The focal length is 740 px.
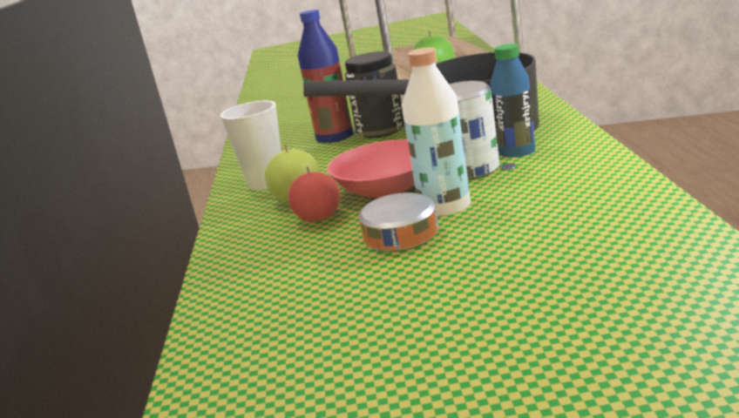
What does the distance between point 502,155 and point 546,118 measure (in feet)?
0.499

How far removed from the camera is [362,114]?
1.144 m

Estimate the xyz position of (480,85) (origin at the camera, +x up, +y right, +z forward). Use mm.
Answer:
(153, 138, 919)

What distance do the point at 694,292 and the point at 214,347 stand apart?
0.425 m

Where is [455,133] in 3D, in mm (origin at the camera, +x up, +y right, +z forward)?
(84, 96, 824)

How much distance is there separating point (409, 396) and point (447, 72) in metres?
0.687

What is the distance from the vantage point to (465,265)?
0.737m

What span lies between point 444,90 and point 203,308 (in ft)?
1.135

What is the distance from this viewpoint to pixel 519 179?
90.9 centimetres

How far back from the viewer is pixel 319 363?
0.627 m

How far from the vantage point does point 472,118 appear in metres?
0.901

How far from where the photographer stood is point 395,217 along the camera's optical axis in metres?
0.787

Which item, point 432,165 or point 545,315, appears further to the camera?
point 432,165

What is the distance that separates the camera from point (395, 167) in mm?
996

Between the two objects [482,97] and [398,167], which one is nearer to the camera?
[482,97]

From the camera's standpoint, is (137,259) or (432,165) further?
(137,259)

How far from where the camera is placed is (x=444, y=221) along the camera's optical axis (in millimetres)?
838
